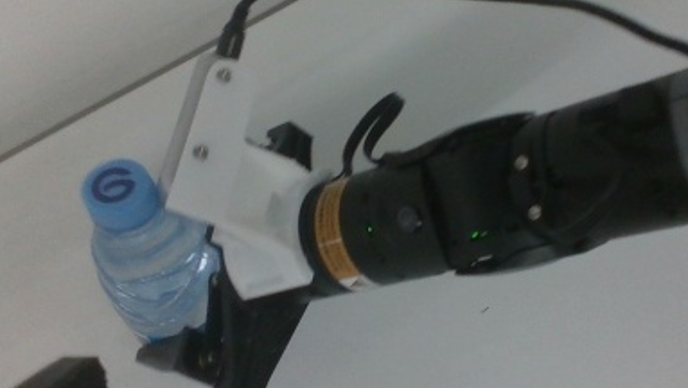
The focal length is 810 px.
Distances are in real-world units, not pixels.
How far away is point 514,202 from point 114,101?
0.41 m

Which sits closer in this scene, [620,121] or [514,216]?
[620,121]

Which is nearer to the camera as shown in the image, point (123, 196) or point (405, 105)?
point (123, 196)

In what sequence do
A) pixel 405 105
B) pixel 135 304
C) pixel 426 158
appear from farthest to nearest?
1. pixel 405 105
2. pixel 135 304
3. pixel 426 158

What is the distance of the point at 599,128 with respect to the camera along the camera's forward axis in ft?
0.93

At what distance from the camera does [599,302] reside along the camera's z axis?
0.50 metres

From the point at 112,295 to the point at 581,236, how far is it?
0.843ft

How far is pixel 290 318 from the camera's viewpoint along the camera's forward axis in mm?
443

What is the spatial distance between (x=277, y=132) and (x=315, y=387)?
6.13 inches

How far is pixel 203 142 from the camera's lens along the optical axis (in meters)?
0.38

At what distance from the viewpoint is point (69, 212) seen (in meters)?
0.58

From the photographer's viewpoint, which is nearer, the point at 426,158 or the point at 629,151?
the point at 629,151

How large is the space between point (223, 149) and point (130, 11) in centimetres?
31.6

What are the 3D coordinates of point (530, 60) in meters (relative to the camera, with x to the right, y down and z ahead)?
(0.140, -0.100, 0.602)

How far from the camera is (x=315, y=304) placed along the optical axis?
1.708 feet

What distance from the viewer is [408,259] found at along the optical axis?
34.7 cm

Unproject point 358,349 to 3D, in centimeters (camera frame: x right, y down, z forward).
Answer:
(0.9, 9.6, 50.3)

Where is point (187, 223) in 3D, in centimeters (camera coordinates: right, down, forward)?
(-7.8, 1.5, 41.3)

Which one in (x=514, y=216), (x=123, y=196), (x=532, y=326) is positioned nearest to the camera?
(x=514, y=216)

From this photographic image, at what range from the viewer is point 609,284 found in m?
0.51

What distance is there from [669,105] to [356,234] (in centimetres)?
14.6

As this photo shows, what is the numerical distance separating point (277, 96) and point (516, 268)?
13.21 inches

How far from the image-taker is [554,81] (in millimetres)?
590
